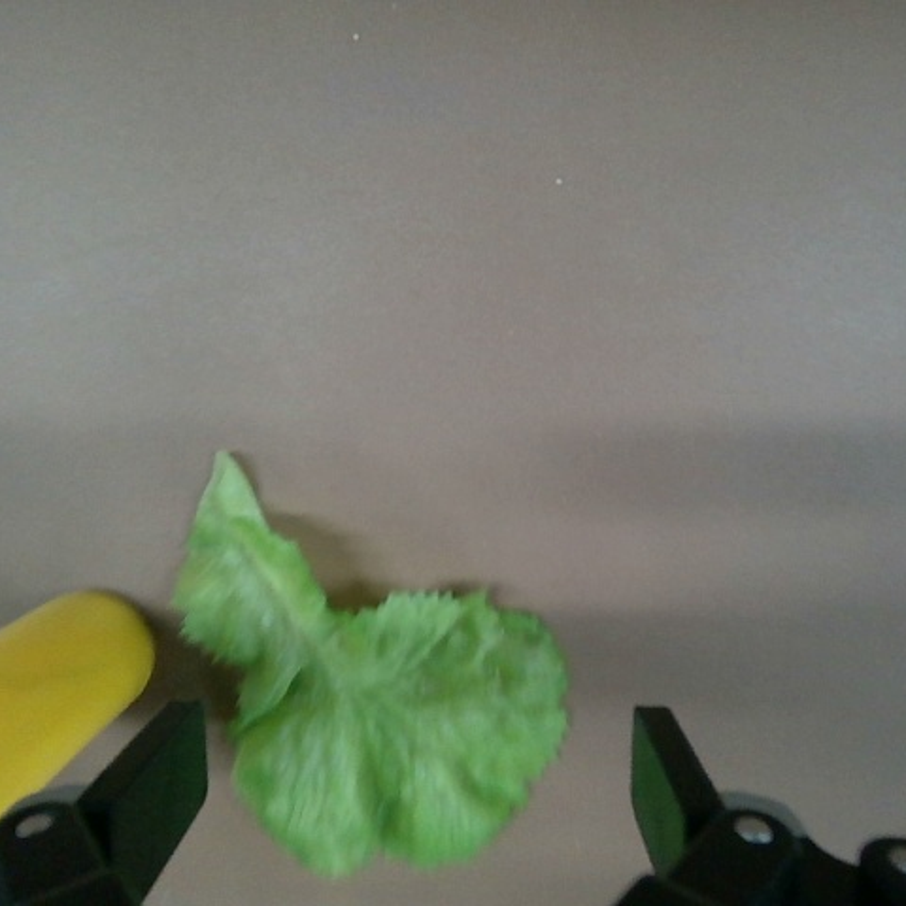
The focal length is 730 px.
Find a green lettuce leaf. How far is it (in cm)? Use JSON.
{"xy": [399, 725], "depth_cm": 26.3}
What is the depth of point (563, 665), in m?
0.27
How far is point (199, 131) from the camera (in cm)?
24.6
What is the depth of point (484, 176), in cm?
24.9
